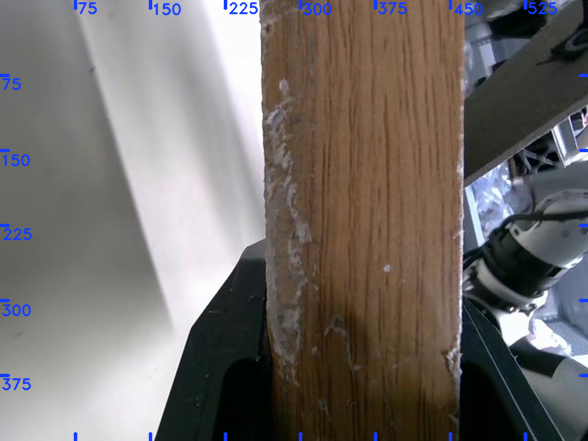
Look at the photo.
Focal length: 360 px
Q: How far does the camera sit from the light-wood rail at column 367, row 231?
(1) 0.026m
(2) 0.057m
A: 2
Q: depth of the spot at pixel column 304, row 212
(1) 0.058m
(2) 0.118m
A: 1
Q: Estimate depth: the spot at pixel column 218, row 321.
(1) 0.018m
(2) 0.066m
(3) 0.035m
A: 2
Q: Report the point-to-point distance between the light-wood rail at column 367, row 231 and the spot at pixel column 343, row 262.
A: 0.006m
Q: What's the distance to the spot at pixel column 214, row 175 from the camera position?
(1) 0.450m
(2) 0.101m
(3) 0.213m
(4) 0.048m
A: 3
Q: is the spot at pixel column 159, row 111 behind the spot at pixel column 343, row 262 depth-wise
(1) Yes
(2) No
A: 1
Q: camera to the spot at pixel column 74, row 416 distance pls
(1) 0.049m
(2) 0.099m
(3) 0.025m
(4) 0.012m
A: 2
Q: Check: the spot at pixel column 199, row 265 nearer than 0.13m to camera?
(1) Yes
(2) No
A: 2
